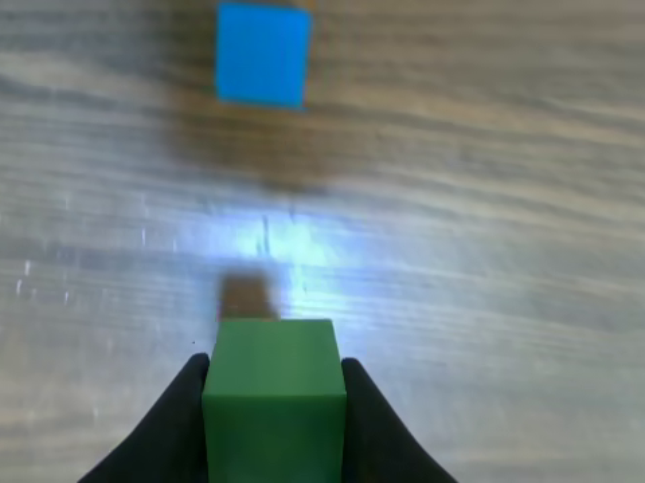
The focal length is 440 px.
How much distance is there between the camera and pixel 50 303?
0.181m

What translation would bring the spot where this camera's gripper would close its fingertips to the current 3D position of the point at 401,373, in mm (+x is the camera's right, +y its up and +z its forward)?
(45, -29, 107)

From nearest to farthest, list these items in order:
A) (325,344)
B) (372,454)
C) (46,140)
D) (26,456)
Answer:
(372,454), (325,344), (46,140), (26,456)

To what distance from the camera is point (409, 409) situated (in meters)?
0.214

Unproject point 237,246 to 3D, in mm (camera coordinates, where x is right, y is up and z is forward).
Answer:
(-35, -2, 178)

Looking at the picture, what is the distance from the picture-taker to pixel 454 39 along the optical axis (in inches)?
6.39

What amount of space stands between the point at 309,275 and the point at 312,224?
0.074ft

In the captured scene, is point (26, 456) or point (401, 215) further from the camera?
point (26, 456)

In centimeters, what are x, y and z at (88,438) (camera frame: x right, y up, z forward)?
(-11.8, -10.0, 20.9)

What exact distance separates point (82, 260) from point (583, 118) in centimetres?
20.5

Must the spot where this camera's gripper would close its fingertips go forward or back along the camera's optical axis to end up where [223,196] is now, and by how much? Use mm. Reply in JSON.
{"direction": "forward", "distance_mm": 71}

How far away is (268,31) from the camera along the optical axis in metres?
0.134

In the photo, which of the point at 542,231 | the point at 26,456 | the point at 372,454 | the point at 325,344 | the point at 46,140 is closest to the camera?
the point at 372,454

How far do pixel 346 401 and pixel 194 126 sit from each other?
0.120 m

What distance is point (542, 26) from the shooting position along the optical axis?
6.42 inches

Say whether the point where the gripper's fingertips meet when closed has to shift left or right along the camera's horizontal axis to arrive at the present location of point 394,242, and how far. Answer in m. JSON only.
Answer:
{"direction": "right", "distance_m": 0.038}

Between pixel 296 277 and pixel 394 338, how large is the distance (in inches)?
2.09

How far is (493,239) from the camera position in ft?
0.605

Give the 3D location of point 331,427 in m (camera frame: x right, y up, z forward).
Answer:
(0.001, -0.033, 0.079)

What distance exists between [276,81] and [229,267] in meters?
0.079

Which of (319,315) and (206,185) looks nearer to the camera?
(206,185)

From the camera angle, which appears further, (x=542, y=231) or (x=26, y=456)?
(x=26, y=456)

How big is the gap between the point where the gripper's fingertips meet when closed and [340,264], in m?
0.090

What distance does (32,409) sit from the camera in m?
0.201

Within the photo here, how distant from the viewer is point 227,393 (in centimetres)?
7.6

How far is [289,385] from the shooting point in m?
0.079

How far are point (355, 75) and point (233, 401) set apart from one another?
12.8 cm
